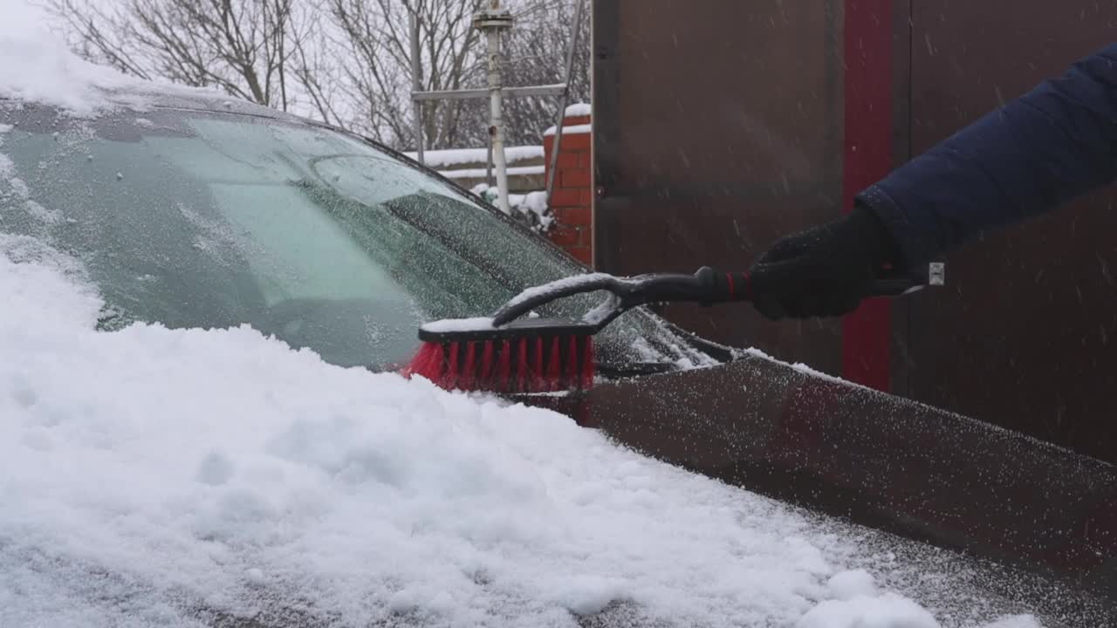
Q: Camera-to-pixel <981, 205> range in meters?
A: 1.76 m
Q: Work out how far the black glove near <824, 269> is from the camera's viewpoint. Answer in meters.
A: 1.81 m
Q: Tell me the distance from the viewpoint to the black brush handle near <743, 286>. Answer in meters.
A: 1.82 m
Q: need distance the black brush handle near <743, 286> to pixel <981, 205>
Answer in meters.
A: 0.27 m
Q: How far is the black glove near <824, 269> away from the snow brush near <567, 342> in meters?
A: 0.31 m
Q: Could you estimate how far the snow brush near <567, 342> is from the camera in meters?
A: 1.73 m
